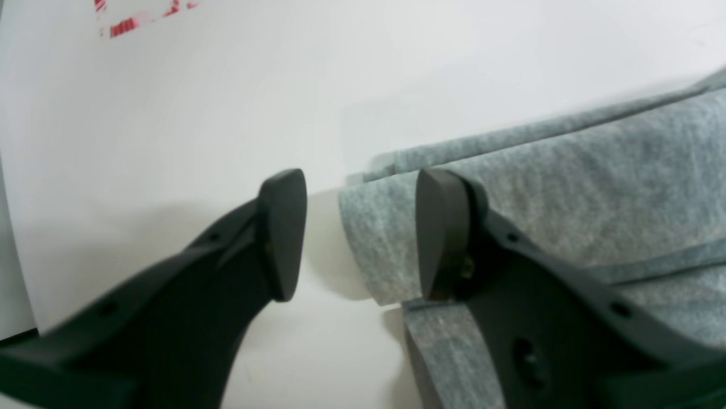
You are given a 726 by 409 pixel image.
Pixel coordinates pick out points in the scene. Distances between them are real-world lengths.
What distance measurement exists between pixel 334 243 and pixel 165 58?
0.572 ft

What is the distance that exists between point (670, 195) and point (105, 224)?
34.6 centimetres

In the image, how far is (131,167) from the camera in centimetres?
22.2

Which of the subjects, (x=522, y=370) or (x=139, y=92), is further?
(x=139, y=92)

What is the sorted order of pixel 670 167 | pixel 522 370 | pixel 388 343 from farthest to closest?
pixel 388 343 > pixel 670 167 > pixel 522 370

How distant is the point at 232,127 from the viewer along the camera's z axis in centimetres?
20.2

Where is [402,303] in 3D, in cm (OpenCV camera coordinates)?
(1.8, 5.3, 17.2)

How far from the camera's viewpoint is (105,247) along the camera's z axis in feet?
0.76

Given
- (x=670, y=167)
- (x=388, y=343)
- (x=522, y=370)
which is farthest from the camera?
(x=388, y=343)

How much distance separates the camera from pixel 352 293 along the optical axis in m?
0.19

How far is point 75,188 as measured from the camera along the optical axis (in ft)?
0.77

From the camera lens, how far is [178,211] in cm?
21.4

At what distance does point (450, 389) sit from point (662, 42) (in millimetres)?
205

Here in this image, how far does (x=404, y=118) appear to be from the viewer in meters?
0.18

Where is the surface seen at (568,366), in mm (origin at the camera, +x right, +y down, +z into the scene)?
(38, 30, 58)

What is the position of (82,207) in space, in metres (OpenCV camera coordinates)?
(-0.221, -0.001, 0.235)

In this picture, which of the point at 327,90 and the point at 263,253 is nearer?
the point at 263,253

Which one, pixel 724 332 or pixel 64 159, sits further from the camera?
pixel 64 159

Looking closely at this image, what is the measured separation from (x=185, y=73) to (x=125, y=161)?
79 millimetres

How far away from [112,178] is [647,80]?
13.33 inches

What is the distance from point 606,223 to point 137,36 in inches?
12.28

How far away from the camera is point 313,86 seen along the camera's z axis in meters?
0.19

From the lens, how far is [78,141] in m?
0.23
